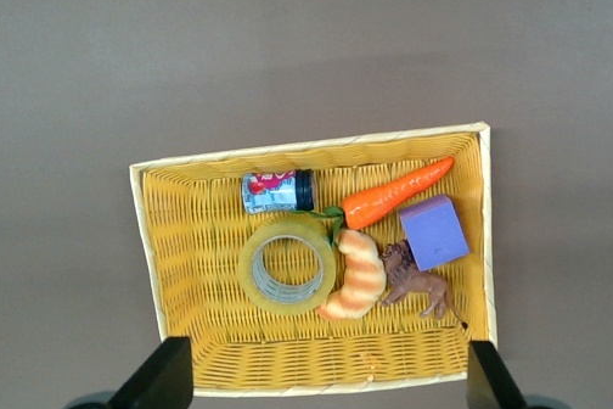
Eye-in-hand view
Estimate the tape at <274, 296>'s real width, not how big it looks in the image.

I'd say 11.0 centimeters.

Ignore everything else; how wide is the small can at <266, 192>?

I'd say 4.1 centimeters.

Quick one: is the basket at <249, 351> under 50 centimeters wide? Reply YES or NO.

YES

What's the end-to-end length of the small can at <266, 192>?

Around 8.2 centimeters, longest side.

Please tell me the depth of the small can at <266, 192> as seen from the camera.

Approximately 52.6 centimeters.

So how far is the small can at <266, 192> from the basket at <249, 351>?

Looks like 21.6 centimeters.

